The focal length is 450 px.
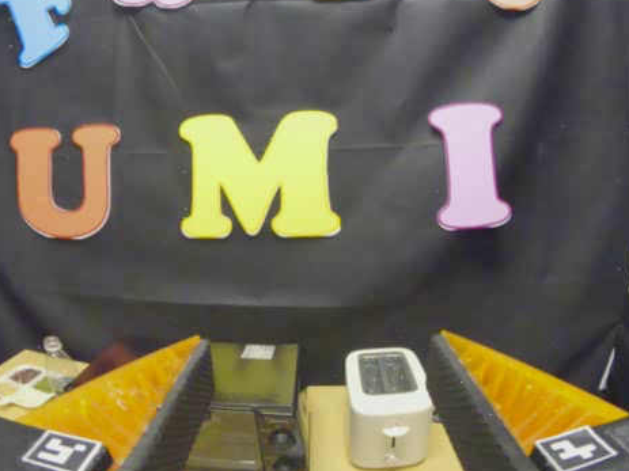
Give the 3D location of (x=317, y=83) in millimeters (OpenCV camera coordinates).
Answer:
(7, -375, 897)

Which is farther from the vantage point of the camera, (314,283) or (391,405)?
(314,283)

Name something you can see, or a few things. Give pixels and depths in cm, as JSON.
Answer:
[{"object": "divided snack plate", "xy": [23, 384], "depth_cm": 76.8}, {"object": "oven", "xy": [250, 429], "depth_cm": 52.3}]

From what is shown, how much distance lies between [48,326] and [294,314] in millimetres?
649

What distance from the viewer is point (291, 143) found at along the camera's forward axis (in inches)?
36.11

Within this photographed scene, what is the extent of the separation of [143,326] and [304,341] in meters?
0.382

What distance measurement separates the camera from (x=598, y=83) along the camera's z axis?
0.836 meters

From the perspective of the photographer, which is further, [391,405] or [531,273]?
[531,273]

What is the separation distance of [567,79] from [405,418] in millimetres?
902

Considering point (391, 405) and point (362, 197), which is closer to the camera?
point (391, 405)

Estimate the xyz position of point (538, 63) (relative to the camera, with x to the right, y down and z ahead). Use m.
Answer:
(0.526, -0.430, 0.832)

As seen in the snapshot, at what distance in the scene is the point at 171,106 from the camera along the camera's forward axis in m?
0.908

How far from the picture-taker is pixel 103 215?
0.937 metres

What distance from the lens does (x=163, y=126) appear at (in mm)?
918

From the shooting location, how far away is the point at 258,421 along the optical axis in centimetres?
51.7

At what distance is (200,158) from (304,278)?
37.9cm

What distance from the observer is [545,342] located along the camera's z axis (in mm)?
947

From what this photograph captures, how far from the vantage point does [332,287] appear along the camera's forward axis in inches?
36.82
